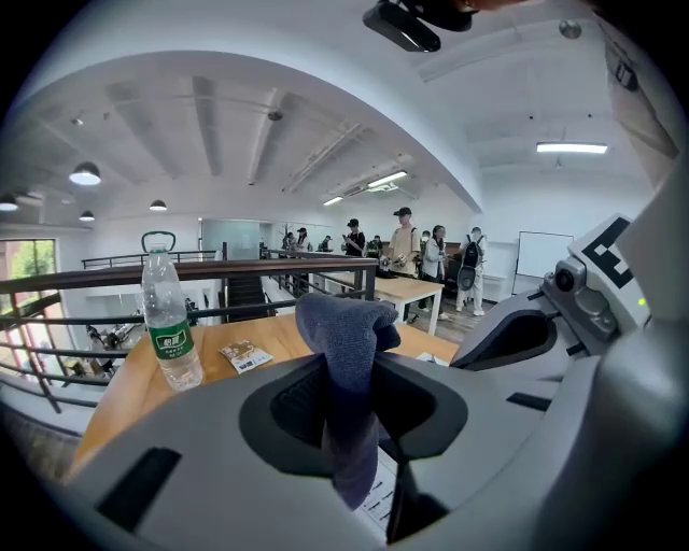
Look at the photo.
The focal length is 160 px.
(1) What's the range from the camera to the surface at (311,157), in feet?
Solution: 12.0
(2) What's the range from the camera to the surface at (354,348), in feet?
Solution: 0.3
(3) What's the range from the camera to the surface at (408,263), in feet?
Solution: 6.3
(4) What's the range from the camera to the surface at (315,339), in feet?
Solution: 0.3
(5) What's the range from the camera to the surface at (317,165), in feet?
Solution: 12.5
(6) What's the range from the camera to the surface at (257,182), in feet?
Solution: 16.2
